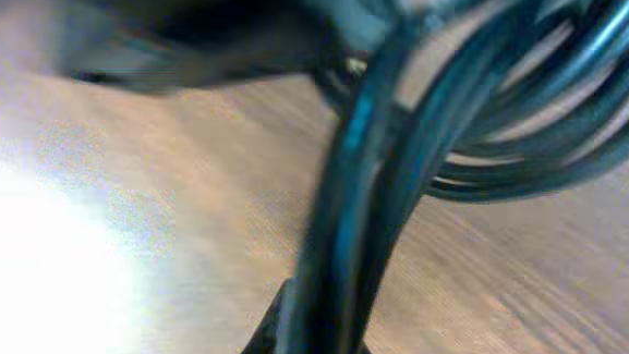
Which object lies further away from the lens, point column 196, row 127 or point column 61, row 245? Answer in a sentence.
Point column 196, row 127 is further.
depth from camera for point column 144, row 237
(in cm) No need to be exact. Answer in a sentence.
Its depth is about 25 centimeters.
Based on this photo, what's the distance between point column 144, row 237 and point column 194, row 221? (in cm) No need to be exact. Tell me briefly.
Somewhere around 4 centimeters.
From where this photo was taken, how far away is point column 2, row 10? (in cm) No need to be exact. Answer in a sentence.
It's about 37 centimeters away.
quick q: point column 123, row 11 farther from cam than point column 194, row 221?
nope
